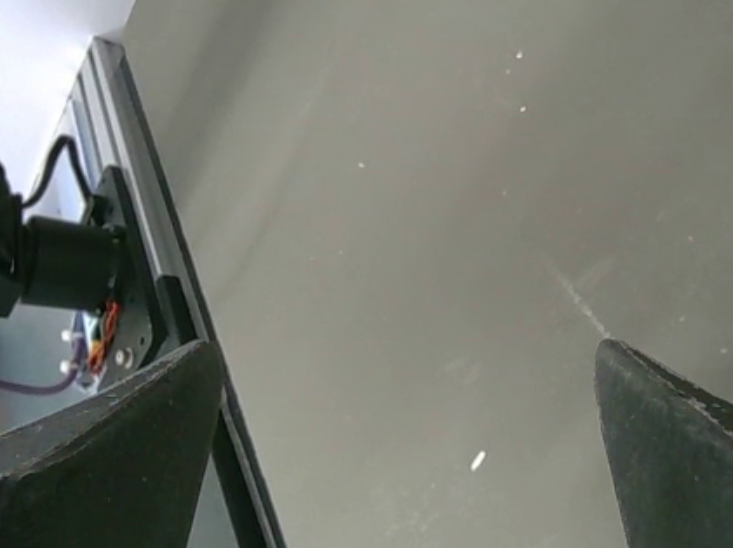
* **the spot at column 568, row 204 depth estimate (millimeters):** 215
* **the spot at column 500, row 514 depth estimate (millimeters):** 220
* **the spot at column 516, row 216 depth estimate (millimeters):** 232
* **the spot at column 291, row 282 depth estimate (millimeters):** 342
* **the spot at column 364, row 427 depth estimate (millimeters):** 281
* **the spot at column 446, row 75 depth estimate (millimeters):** 272
